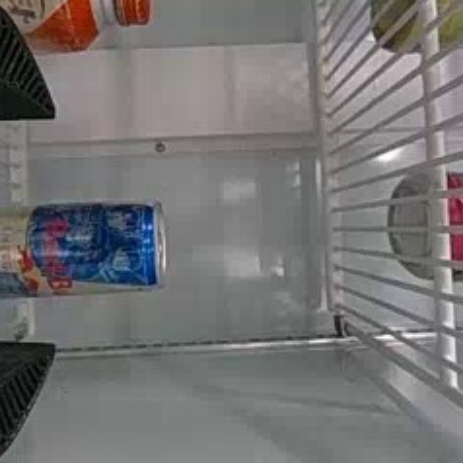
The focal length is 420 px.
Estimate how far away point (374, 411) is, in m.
0.231
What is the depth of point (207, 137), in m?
0.388
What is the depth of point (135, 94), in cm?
38.7
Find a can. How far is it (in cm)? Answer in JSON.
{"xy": [61, 249], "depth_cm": 21.9}
